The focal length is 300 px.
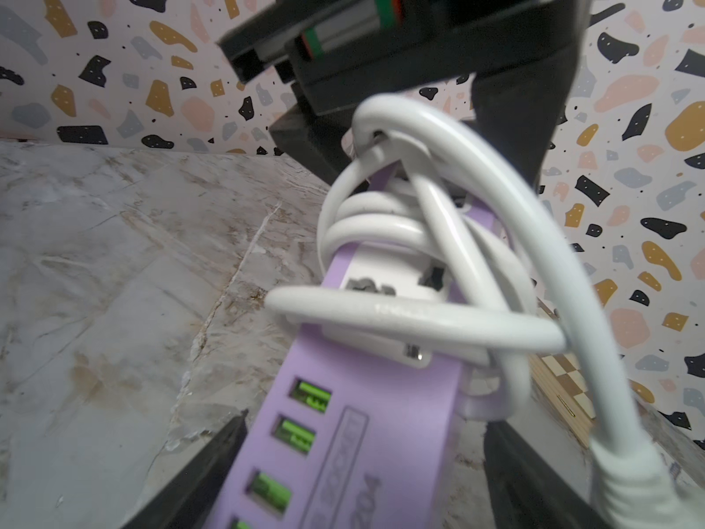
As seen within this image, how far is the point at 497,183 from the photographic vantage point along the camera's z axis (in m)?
0.06

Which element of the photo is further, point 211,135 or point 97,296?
point 211,135

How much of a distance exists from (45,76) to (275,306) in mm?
604

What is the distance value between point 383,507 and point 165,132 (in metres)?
0.67

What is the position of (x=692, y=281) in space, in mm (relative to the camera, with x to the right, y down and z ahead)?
(494, 23, 404)

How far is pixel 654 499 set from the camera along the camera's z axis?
0.06 metres

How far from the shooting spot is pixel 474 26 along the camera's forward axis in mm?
61

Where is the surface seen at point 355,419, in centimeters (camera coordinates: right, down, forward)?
(0.1, 3.8, 7.8)

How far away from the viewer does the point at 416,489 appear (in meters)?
0.07

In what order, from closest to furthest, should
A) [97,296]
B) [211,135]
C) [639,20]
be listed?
[97,296], [639,20], [211,135]

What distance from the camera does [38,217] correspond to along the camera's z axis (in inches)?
12.74

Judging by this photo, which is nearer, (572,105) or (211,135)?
(572,105)

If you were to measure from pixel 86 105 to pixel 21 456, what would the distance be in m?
0.50

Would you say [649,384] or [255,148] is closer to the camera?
[649,384]

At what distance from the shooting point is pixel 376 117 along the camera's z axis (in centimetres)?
7.6

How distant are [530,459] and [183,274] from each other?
1.127ft

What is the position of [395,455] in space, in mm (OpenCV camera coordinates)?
(11, 43, 72)

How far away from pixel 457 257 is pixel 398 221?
0.074 feet

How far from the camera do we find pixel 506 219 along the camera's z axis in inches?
2.43

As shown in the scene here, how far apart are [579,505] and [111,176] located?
0.53 metres

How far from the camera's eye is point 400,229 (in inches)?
3.39

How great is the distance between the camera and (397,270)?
0.303ft

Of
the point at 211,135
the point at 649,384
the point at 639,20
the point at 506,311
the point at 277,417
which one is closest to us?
the point at 506,311
